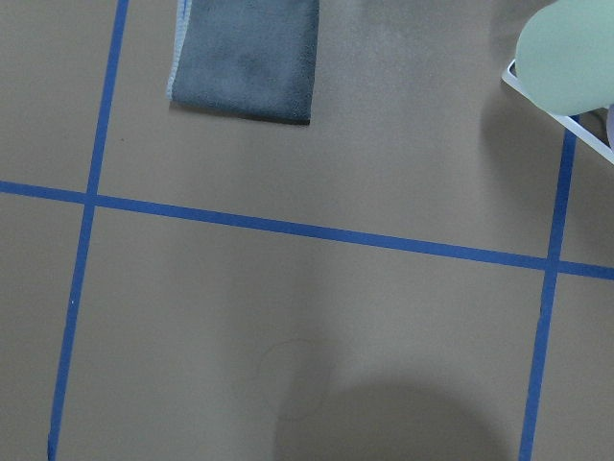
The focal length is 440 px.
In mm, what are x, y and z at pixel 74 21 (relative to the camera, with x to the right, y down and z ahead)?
(-212, -188, 400)

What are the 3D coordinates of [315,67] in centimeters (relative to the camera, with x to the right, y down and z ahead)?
(0.6, -13.7, 37.6)

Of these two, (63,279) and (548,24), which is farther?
(63,279)

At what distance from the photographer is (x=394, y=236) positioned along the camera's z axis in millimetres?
373

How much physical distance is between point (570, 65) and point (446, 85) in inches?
4.58

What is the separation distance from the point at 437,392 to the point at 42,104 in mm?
429

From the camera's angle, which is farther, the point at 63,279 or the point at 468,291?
the point at 63,279

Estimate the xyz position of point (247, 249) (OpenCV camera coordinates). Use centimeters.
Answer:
(-5.2, 1.7, 38.3)

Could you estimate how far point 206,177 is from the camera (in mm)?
387

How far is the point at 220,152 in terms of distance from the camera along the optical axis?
0.387m

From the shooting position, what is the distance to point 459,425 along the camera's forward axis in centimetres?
36.4

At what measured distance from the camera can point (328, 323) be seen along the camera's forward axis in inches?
14.78

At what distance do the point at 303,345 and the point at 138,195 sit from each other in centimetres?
19.5

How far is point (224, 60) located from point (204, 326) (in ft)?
0.749

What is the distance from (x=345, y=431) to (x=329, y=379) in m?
0.045

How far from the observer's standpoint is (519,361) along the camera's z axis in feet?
1.187

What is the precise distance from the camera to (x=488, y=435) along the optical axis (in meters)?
0.362

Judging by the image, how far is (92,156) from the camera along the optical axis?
396 mm

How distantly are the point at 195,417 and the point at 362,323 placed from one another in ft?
0.543

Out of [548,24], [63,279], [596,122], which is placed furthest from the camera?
[63,279]

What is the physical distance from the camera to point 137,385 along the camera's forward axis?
0.388 metres

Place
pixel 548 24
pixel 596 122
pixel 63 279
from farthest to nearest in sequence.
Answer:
pixel 63 279 > pixel 596 122 > pixel 548 24

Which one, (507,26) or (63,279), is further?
(63,279)
